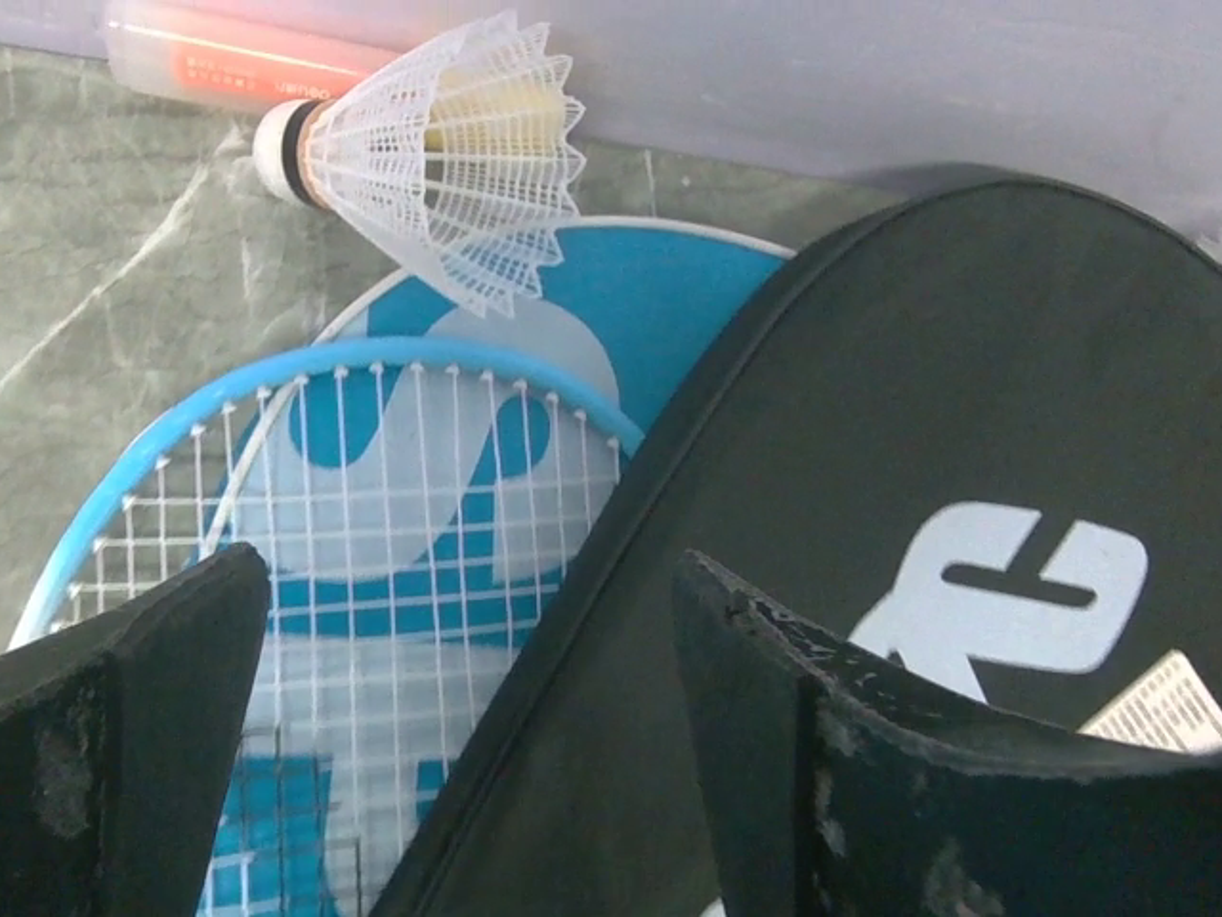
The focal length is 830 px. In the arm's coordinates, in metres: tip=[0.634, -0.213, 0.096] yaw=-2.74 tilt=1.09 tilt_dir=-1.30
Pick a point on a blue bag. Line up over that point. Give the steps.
Blue bag: pixel (629, 287)
Going straight down, the gripper lands at: (420, 575)
Error right in the picture ≈ 0.051 m
Error up in the picture ≈ 0.075 m
Picture right, in the arm's axes = (cos(yaw), sin(yaw)) = (cos(-2.74), sin(-2.74)) = (-0.920, -0.391)
Picture up, in the arm's axes = (-sin(yaw), cos(yaw)) = (0.391, -0.920)
Move = error right × picture right + error up × picture up = 0.051 × (-0.920, -0.391) + 0.075 × (0.391, -0.920) = (-0.018, -0.089) m
Target = tip + move = (0.634, -0.213) + (-0.018, -0.089) = (0.616, -0.302) m
Distance to move = √((-0.018)² + (-0.089)²) = 0.091 m
Lined up before the move (within 0.02 m)? 0.091 ≥ 0.02, so no
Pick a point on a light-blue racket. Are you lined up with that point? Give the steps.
Light-blue racket: pixel (342, 497)
Going straight down, the gripper lands at: (420, 575)
Error right in the picture ≈ -0.019 m
Error up in the picture ≈ 0.018 m
Picture right, in the arm's axes = (cos(yaw), sin(yaw)) = (cos(-2.74), sin(-2.74)) = (-0.920, -0.391)
Picture up, in the arm's axes = (-sin(yaw), cos(yaw)) = (0.391, -0.920)
Move = error right × picture right + error up × picture up = -0.019 × (-0.920, -0.391) + 0.018 × (0.391, -0.920) = (0.025, -0.009) m
Target = tip + move = (0.634, -0.213) + (0.025, -0.009) = (0.659, -0.222) m
Distance to move = √(0.025² + (-0.009)²) = 0.027 m
Lined up (within 0.02 m)? 0.027 ≥ 0.02, so no
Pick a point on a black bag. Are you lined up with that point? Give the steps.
Black bag: pixel (991, 383)
Going straight down, the gripper lands at: (420, 575)
Error right in the picture ≈ 0.147 m
Error up in the picture ≈ 0.053 m
Picture right, in the arm's axes = (cos(yaw), sin(yaw)) = (cos(-2.74), sin(-2.74)) = (-0.920, -0.391)
Picture up, in the arm's axes = (-sin(yaw), cos(yaw)) = (0.391, -0.920)
Move = error right × picture right + error up × picture up = 0.147 × (-0.920, -0.391) + 0.053 × (0.391, -0.920) = (-0.115, -0.106) m
Target = tip + move = (0.634, -0.213) + (-0.115, -0.106) = (0.519, -0.319) m
Distance to move = √((-0.115)² + (-0.106)²) = 0.156 m
Lined up (within 0.02 m)? 0.156 ≥ 0.02, so no
